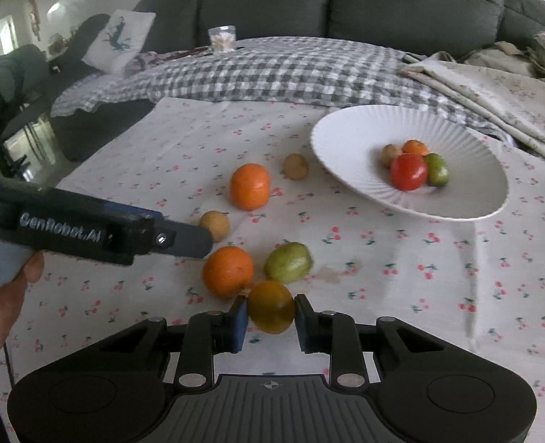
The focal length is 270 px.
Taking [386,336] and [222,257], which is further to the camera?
[222,257]

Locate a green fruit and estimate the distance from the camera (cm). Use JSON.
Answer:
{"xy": [288, 262], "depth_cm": 18.0}

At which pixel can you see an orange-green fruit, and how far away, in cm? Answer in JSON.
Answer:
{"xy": [271, 306], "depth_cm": 12.7}

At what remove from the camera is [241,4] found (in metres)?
0.816

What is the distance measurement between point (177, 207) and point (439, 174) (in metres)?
0.270

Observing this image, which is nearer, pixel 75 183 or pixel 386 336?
pixel 386 336

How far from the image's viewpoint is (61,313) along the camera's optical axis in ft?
0.611

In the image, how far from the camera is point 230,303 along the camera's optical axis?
0.182 m

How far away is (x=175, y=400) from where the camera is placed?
0.047 m

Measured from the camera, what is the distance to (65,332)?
17.2cm

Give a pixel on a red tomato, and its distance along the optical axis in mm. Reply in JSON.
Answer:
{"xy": [408, 171], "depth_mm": 228}

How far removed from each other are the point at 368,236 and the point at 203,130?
306 mm

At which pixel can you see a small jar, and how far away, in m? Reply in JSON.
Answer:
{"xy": [222, 38], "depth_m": 0.596}

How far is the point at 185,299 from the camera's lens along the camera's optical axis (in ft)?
0.623

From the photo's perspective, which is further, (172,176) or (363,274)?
(172,176)

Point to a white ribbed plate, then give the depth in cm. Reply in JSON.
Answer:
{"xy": [344, 138], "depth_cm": 28.2}

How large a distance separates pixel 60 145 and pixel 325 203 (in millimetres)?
1607

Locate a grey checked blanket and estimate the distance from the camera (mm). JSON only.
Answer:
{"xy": [290, 73], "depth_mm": 424}

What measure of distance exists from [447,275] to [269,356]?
0.146 metres

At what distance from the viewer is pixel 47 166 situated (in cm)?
182.6

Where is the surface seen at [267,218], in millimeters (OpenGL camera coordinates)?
(-5, 2, -243)

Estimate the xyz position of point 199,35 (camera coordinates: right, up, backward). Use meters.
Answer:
(-0.320, 0.829, -0.960)

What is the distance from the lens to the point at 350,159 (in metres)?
0.261
